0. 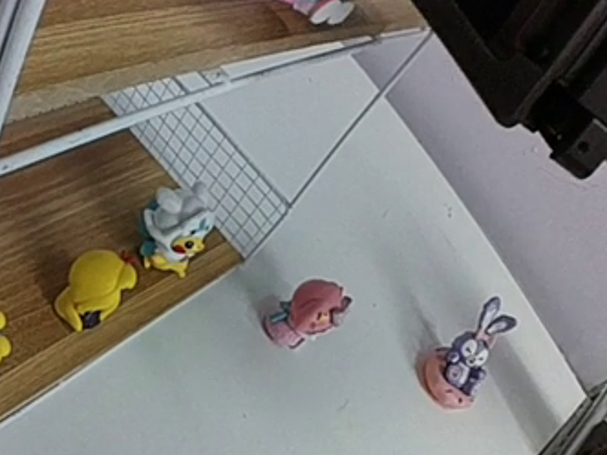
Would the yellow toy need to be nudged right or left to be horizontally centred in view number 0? right
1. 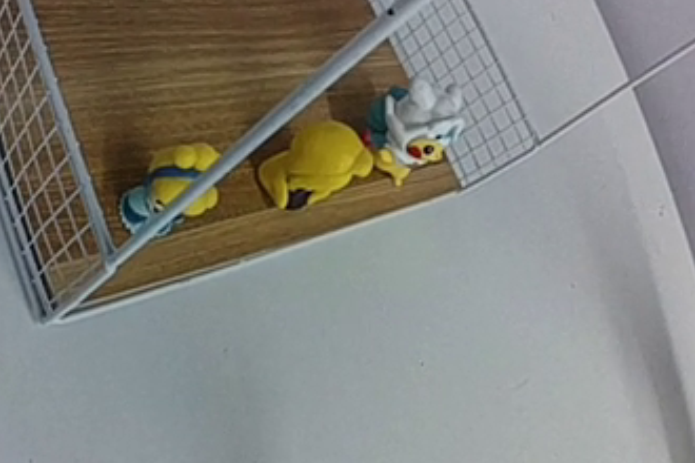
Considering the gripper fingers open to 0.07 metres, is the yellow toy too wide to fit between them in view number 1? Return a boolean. false
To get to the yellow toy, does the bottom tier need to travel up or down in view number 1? down
